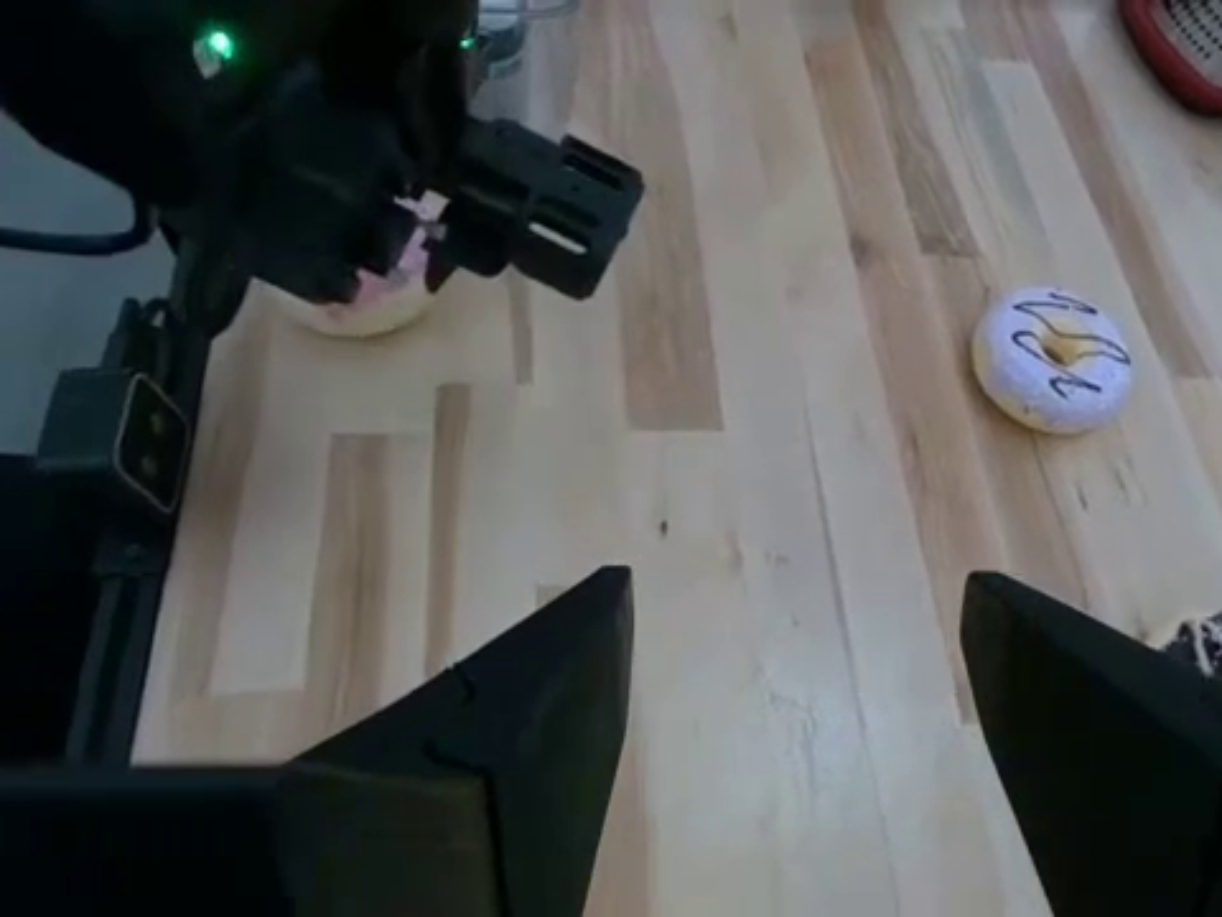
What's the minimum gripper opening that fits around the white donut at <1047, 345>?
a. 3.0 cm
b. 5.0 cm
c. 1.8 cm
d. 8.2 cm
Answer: d
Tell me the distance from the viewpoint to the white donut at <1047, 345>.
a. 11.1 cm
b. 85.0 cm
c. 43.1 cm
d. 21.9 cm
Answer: c
